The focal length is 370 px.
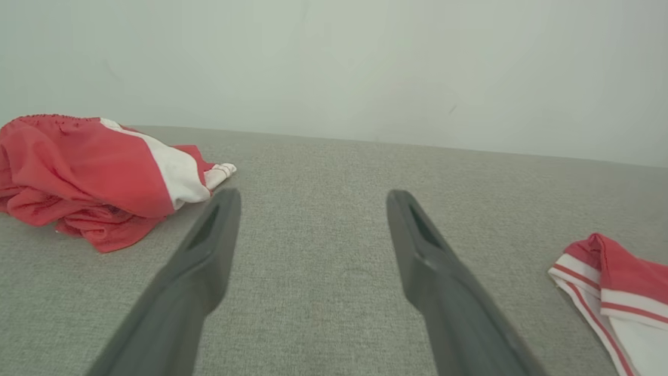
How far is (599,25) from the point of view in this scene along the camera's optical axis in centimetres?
59.7

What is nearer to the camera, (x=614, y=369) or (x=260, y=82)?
(x=614, y=369)

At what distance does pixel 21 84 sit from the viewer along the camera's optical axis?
1.915 feet

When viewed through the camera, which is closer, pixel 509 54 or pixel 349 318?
pixel 349 318

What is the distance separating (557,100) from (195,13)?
0.615 metres

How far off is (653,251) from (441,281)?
346 mm

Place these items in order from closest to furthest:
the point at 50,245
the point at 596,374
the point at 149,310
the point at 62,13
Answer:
the point at 149,310 < the point at 596,374 < the point at 50,245 < the point at 62,13

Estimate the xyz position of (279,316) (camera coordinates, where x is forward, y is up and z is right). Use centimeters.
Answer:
(22.4, -8.0, -3.4)

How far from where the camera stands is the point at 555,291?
0.882ft

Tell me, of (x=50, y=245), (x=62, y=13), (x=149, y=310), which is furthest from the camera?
(x=62, y=13)

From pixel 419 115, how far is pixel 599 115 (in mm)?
315

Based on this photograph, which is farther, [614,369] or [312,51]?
[312,51]

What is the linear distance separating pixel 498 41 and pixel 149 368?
0.668 m

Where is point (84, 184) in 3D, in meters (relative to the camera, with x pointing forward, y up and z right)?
(0.232, 0.002, -0.169)

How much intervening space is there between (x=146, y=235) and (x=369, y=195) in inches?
7.65

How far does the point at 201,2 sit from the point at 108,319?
1.646 feet

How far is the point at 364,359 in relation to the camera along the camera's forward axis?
0.685 ft

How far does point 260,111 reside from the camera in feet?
2.074

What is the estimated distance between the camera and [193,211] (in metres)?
0.299

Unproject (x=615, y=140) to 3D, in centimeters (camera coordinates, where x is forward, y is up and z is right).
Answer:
(69.5, 8.7, 50.6)

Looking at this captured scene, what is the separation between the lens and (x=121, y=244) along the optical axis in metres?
0.255

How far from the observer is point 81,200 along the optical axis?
22.9 centimetres

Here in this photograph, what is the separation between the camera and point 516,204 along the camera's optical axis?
0.363 m
